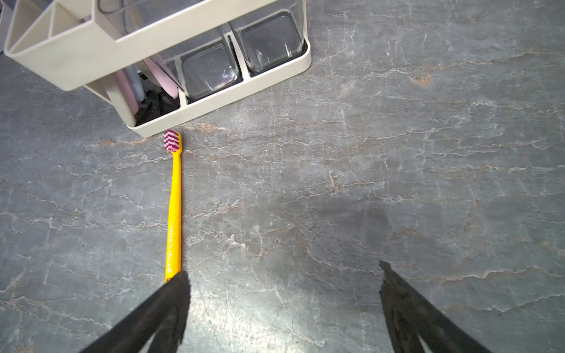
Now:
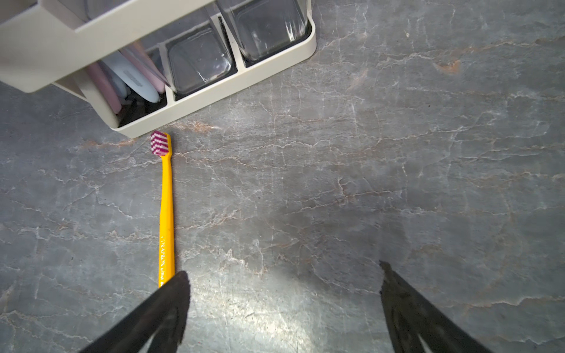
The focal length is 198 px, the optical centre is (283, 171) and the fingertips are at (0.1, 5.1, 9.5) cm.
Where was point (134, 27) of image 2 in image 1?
[163, 40]
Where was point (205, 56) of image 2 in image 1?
[215, 67]
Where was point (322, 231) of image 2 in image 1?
[316, 217]
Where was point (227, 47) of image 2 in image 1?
[234, 60]
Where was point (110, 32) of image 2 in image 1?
[142, 44]
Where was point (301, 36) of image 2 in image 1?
[298, 53]
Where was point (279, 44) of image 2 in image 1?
[279, 59]
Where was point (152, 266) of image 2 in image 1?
[159, 251]
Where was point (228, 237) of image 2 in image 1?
[231, 224]
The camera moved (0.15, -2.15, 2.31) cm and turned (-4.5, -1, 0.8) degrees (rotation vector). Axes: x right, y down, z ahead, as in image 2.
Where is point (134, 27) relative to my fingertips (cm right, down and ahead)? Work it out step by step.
In image 1: (163, 40)
Lens distortion: small
Without the rotation = (163, 40) rotated by (4.5, 1, -0.8) degrees = (159, 20)
Parallax in x = 159 - 134 = 25 px
Pixels from centre = 159 - 283 = -124 px
Depth = (focal length · move right - pixels from centre · move ahead) / parallax = (198 · 0.15 - (-124) · 2.31) / 25 = (29.7 - (-286.44)) / 25 = 316.14 / 25 = 12.6 cm
Right of the camera ≈ -9.5 cm
Down from the camera ≈ -8.6 cm
From the fingertips = (right, down, depth) - fingertips = (-9.5, -8.6, 12.6) - (0.1, 5.1, 9.5) = (-9.6, -13.7, 3.1) cm
Would closing now pinch that exact spot? no
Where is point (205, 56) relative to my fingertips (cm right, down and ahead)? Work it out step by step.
In image 1: (215, 67)
Lens distortion: small
Without the rotation = (215, 67) rotated by (4.5, 1, -0.8) degrees = (214, 48)
Parallax in x = 214 - 205 = 9 px, too small to triangulate
Depth ≈ 19.6 cm
Right of the camera ≈ -7.8 cm
Down from the camera ≈ -10.6 cm
From the fingertips = (right, down, depth) - fingertips = (-7.8, -10.6, 19.6) - (0.1, 5.1, 9.5) = (-7.9, -15.7, 10.1) cm
Would closing now pinch that exact spot? no
